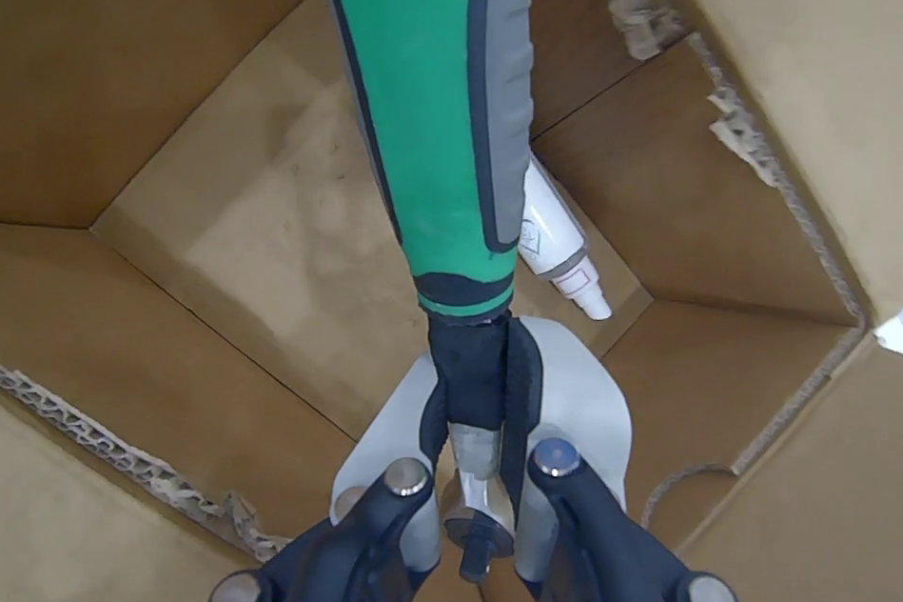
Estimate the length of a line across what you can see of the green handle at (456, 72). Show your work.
True size ≈ 2.9 cm
Opposite edges: (350, 78), (530, 68)
Apparent size = sqrt((530 - 350)^2 + (78 - 68)^2) = 180 px
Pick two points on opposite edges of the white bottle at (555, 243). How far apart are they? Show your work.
True size ≈ 4.0 cm
Opposite edges: (526, 263), (581, 228)
Apparent size = sqrt((581 - 526)^2 + (263 - 228)^2) = 65 px
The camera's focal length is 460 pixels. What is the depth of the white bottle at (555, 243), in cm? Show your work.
Distance from the camera = focal length * true size / apparent size = 460 * 4.0 / 65 = 28.3 cm
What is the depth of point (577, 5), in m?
0.17
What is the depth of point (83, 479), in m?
0.13
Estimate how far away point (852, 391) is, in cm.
19.3
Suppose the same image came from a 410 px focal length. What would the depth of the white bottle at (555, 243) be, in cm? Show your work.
Distance from the camera = focal length * true size / apparent size = 410 * 4.0 / 65 = 25.2 cm
